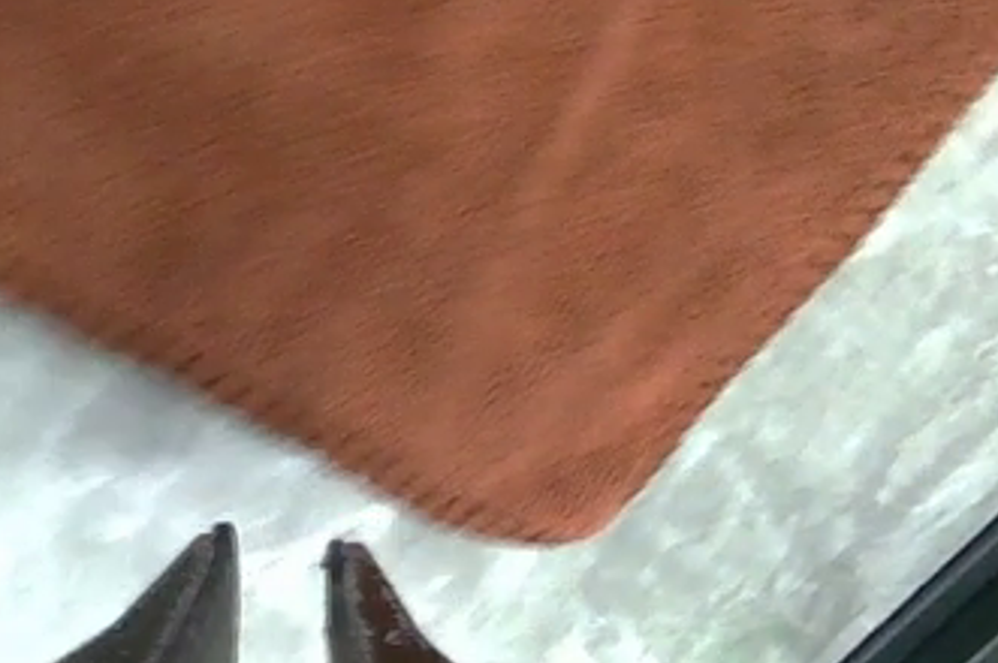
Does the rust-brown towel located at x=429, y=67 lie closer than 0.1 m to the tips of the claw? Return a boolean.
True
